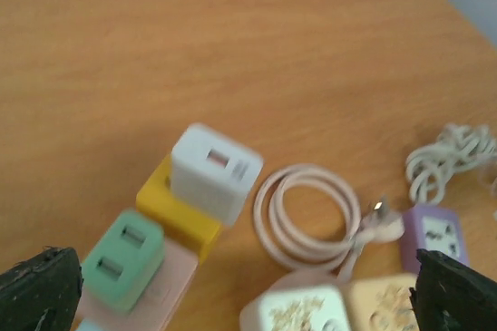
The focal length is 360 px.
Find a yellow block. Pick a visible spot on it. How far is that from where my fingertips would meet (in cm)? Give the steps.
Where the fingertips would meet: pixel (244, 269), depth ~ 9.5 cm
Yellow block: pixel (169, 206), depth ~ 23.5 cm
Ahead = object depth - fingertip depth = 23.5 - 9.5 = 14.0 cm
Right of the fingertips ~ -4.9 cm
Down from the fingertips ~ 0.7 cm
Distance = sqrt(ahead**2 + right**2 + down**2) = sqrt(14.0**2 + (-4.9)**2 + 0.7**2) = 14.8 cm
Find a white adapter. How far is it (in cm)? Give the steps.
Position in the image: (215, 170)
Edge pixels: (171, 152), (249, 193)
Size in the image = sqrt((249 - 171)**2 + (193 - 152)**2) = 88 px
Physical size ~ 5.0 cm
Depth = focal length * physical size / size in the image = 360 * 5.0 / 88 = 20.5 cm
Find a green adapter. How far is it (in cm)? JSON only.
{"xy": [122, 257], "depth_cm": 16.9}
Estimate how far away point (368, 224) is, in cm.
33.2
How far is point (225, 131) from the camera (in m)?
0.385
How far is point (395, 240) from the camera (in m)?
0.353
